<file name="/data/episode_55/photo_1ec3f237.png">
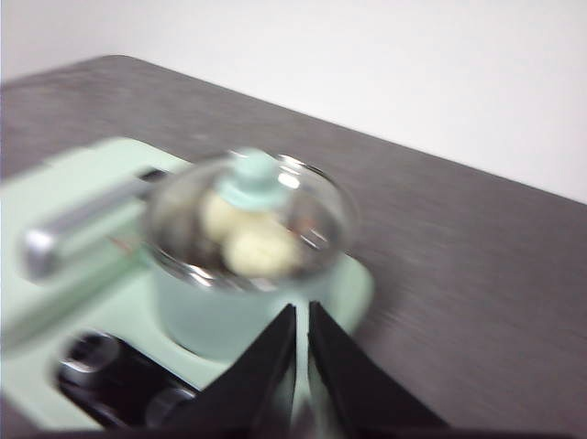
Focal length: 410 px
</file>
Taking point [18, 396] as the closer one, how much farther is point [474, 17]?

by 31.2 cm

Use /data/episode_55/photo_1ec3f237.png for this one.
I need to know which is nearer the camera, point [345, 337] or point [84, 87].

It looks like point [345, 337] is nearer.

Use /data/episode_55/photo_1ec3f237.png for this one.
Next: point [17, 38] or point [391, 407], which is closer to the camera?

Point [391, 407] is nearer the lens.

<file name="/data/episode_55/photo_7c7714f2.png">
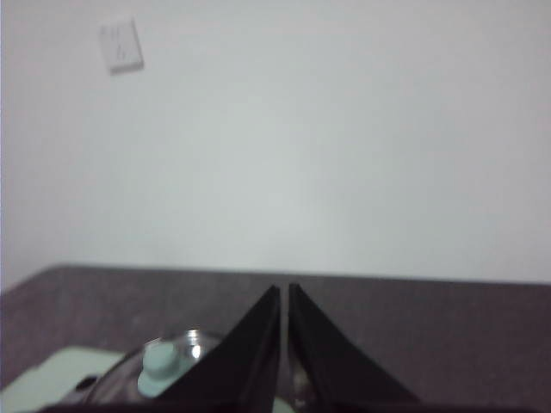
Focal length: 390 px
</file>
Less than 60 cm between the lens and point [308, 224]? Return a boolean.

False

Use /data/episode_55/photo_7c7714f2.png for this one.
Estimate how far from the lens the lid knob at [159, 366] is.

Its depth is about 33.6 cm.

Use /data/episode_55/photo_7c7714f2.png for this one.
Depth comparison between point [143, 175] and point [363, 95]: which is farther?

Point [143, 175] is further.

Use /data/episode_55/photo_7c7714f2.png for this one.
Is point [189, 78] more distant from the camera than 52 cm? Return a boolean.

True

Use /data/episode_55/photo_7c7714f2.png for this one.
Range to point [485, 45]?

Roughly 59.6 cm.

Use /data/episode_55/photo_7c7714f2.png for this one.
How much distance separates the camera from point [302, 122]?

Point [302, 122] sits about 72.0 cm away.

